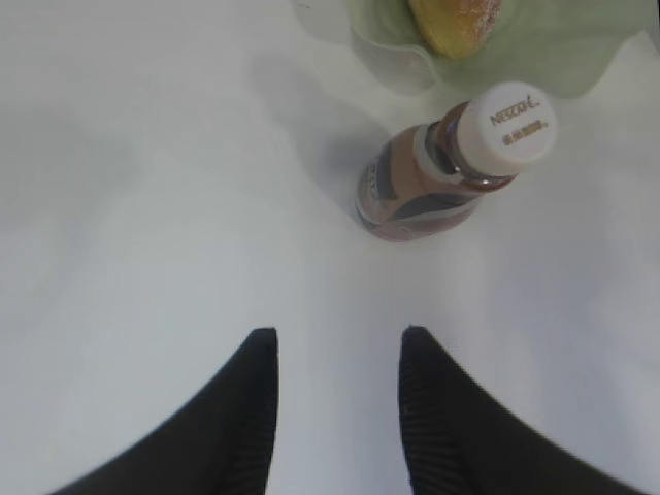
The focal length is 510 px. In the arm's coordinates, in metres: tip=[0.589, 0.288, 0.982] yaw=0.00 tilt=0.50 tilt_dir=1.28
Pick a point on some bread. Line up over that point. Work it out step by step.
Bread: pixel (454, 15)
Going straight down, the gripper lands at: (283, 315)
Offset right in the image ≈ 0.096 m
Offset up in the image ≈ 0.182 m
Image right, in the arm's axes = (cos(yaw), sin(yaw)) = (cos(0.00), sin(0.00)) = (1.000, 0.000)
Image up, in the arm's axes = (-sin(yaw), cos(yaw)) = (0.000, 1.000)
Move = offset right × image right + offset up × image up = 0.096 × (1.000, 0.000) + 0.182 × (0.000, 1.000) = (0.096, 0.182) m
Goal = tip + move = (0.589, 0.288) + (0.096, 0.182) = (0.685, 0.470) m
Length of the move = √(0.096² + 0.182²) = 0.206 m
Lined up before the move (within 0.02 m)? 0.206 ≥ 0.02, so no
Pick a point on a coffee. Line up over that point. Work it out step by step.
Coffee: pixel (433, 186)
Going straight down, the gripper lands at: (283, 315)
Offset right in the image ≈ 0.058 m
Offset up in the image ≈ 0.063 m
Image right, in the arm's axes = (cos(yaw), sin(yaw)) = (cos(0.00), sin(0.00)) = (1.000, 0.000)
Image up, in the arm's axes = (-sin(yaw), cos(yaw)) = (0.000, 1.000)
Move = offset right × image right + offset up × image up = 0.058 × (1.000, 0.000) + 0.063 × (0.000, 1.000) = (0.058, 0.063) m
Goal = tip + move = (0.589, 0.288) + (0.058, 0.063) = (0.647, 0.351) m
Length of the move = √(0.058² + 0.063²) = 0.086 m
Lined up before the move (within 0.02 m)? 0.086 ≥ 0.02, so no
